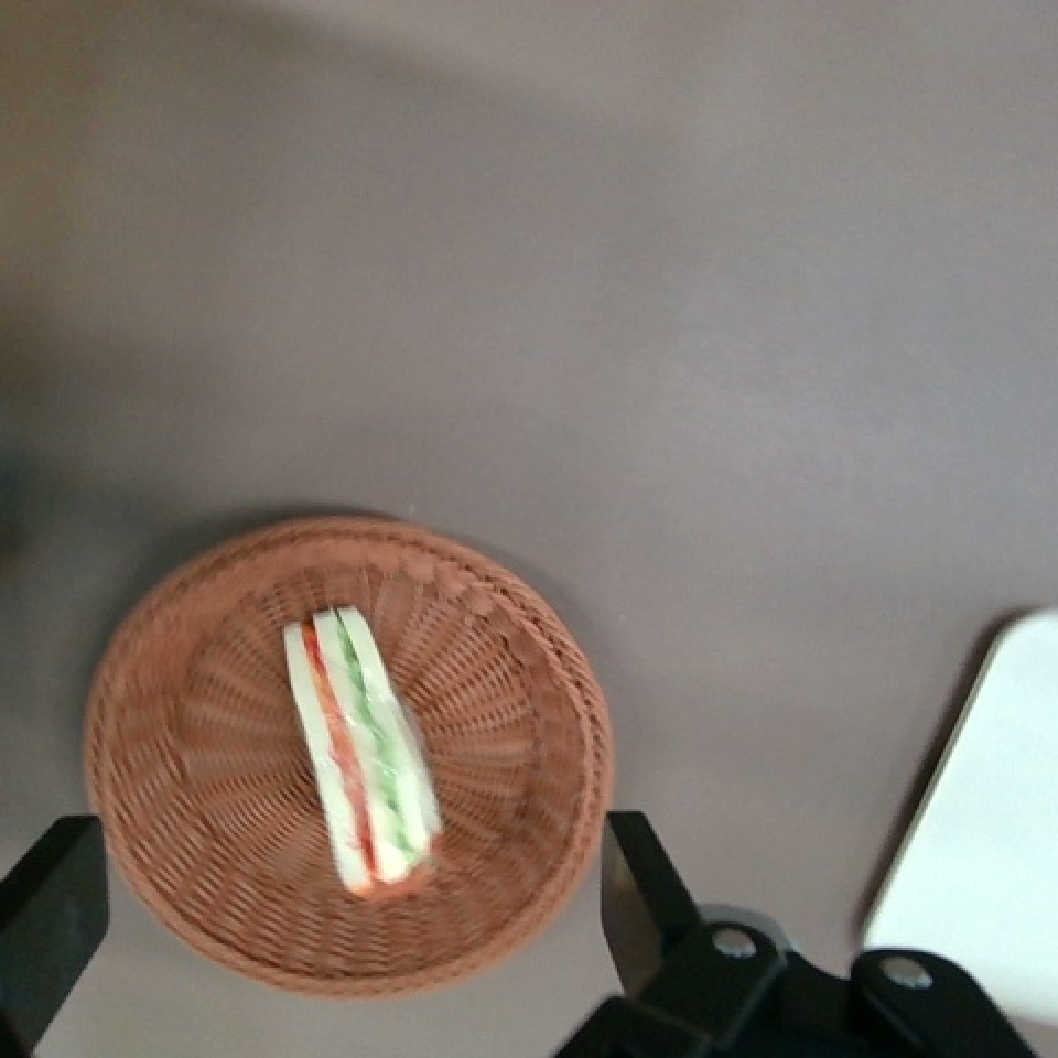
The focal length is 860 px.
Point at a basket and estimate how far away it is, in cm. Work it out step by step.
Location: (197, 686)
Edge pixels: (84, 757), (611, 757)
Size in pixels = 611 - 84 = 527 px
Physical size ≈ 28.9 cm
Depth = focal length × physical size / size in pixels = 860 × 28.9 / 527 = 47.2 cm
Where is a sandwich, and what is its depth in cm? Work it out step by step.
Location: (360, 752)
Edge pixels: (329, 608), (398, 881)
Size in pixels = √((398 - 329)² + (881 - 608)²) = 282 px
Physical size ≈ 14.9 cm
Depth = focal length × physical size / size in pixels = 860 × 14.9 / 282 = 45.4 cm
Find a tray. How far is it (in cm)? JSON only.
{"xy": [1054, 818], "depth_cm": 54.7}
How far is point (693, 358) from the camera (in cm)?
48.1
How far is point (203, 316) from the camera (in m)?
0.472
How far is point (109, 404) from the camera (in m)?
0.481
